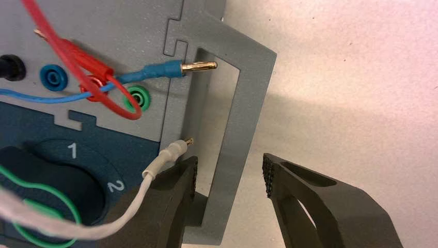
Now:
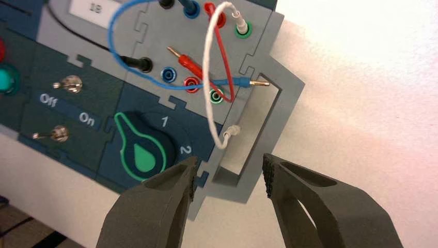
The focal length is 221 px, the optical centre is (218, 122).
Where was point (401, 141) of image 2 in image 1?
[285, 53]
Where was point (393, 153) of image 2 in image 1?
[280, 72]
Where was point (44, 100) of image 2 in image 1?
out of view
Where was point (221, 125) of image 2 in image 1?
moved
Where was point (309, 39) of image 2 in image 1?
out of view
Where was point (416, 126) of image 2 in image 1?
[296, 28]
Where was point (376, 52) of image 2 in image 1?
out of view
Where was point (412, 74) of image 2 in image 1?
out of view
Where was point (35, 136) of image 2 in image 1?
out of view
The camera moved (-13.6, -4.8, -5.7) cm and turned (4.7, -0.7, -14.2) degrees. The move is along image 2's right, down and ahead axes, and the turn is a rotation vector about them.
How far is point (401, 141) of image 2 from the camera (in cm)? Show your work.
Same point in image 1: (285, 53)
Lens distortion: small
With the camera's turn undone = (285, 53) rotated by (-4.7, 0.7, 14.2) degrees = (299, 90)
Parallax in x = 299 − 401 = -102 px
Pixels from centre = 299 − 218 = 81 px
Depth = (focal length × move right − pixels from centre × move ahead) / parallax = (221 × (-13.6) − 81 × (-5.7)) / (-102) = (-3005.6 − (-461.7)) / (-102) = -2543.9 / (-102) = 24.9 cm
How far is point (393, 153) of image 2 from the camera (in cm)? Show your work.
Same point in image 1: (280, 72)
Lens distortion: small
With the camera's turn undone = (280, 72) rotated by (-4.7, 0.7, 14.2) degrees = (290, 107)
Parallax in x = 290 − 393 = -103 px
Pixels from centre = 290 − 218 = 72 px
Depth = (focal length × move right − pixels from centre × move ahead) / parallax = (221 × (-13.6) − 72 × (-5.7)) / (-103) = (-3005.6 − (-410.4)) / (-103) = -2595.2 / (-103) = 25.2 cm
